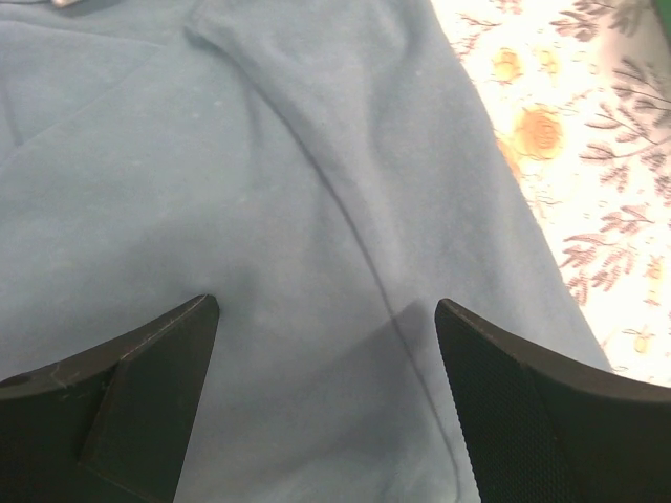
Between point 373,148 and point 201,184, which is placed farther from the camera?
point 373,148

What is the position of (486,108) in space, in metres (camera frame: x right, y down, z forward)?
(0.078, -0.072, 0.200)

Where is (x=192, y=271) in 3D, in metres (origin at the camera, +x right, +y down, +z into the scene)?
(-0.051, 0.006, 0.155)

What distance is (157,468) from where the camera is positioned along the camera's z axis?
0.10m

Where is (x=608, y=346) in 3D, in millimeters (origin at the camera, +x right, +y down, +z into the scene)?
(145, 47, 209)

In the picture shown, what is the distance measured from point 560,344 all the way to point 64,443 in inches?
8.09

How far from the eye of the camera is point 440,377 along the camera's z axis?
178mm

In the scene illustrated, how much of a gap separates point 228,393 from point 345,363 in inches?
1.87

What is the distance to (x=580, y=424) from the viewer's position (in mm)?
63

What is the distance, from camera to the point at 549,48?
214 mm

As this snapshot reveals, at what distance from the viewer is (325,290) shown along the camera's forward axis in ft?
0.55

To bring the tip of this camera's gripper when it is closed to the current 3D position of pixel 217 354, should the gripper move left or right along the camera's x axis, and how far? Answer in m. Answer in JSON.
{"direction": "left", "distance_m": 0.040}

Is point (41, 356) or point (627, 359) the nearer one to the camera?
point (41, 356)

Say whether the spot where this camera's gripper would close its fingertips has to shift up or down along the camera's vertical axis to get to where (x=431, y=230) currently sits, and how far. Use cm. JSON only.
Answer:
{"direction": "up", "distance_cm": 2.9}

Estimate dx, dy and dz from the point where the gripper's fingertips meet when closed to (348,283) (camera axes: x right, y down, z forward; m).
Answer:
(0.010, -0.006, 0.022)

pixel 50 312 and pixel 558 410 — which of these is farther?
pixel 50 312

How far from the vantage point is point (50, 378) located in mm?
73

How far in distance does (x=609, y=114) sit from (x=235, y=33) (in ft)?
0.66

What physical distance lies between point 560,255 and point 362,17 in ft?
0.49

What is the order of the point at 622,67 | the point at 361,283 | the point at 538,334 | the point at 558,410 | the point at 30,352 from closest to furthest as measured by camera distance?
the point at 558,410 → the point at 30,352 → the point at 361,283 → the point at 538,334 → the point at 622,67

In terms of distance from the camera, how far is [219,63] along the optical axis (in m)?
0.16

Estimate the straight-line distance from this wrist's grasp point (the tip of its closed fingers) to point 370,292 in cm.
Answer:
3.2

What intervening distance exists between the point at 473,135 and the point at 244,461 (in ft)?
0.57

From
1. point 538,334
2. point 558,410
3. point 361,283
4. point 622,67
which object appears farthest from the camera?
point 622,67

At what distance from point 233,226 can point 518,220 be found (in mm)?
135

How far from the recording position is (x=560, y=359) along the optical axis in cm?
8.8

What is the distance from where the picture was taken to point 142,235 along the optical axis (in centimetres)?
15.1
